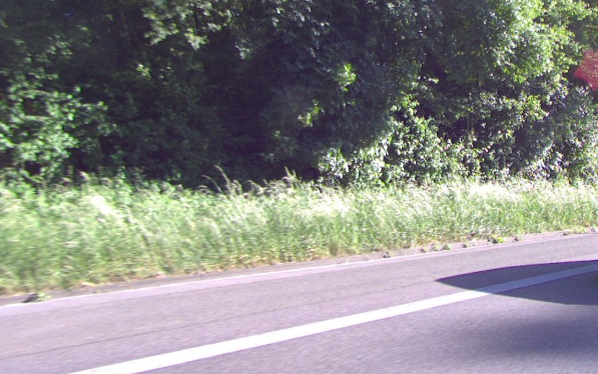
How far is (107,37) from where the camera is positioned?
507 inches

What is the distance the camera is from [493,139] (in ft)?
61.0

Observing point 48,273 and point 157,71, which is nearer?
point 48,273

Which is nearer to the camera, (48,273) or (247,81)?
(48,273)

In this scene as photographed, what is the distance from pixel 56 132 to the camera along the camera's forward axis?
10.7 meters

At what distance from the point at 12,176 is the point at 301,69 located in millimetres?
6043

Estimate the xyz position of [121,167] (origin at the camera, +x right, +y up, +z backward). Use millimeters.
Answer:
(-3510, 382, -11831)

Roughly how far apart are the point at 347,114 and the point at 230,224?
490 cm

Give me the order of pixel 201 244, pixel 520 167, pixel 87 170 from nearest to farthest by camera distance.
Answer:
pixel 201 244
pixel 87 170
pixel 520 167

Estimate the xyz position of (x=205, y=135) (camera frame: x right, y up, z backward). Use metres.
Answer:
(-1.97, 1.06, -12.50)

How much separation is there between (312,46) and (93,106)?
4.66 m

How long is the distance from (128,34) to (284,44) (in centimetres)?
331

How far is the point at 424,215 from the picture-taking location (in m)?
11.6

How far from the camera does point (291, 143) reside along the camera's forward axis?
12.8 metres

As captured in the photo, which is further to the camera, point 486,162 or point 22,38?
point 486,162

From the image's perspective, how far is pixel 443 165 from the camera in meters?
17.2

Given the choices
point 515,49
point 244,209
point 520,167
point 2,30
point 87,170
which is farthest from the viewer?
point 520,167

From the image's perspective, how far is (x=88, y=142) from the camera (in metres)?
11.1

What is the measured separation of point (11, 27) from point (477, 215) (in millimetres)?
9727

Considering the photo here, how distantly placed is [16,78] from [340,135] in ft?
21.4

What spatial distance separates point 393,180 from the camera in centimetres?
1512

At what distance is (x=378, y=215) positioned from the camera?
425 inches

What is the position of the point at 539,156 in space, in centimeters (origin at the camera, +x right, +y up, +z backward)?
(836, 101, -1949)
